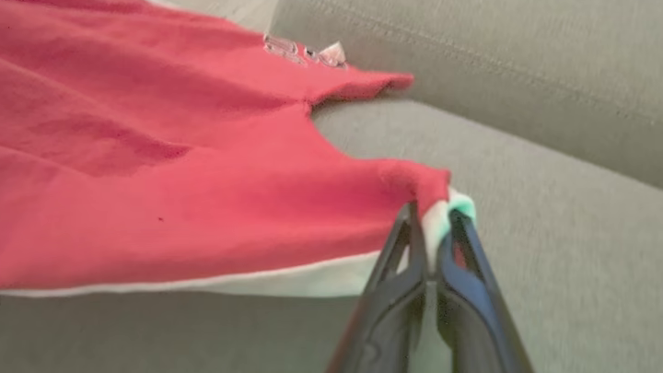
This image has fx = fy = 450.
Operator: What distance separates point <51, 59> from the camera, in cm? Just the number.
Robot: 25.3
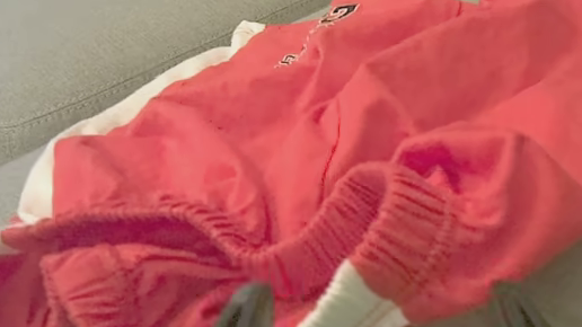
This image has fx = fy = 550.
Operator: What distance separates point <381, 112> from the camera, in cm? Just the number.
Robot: 18.9
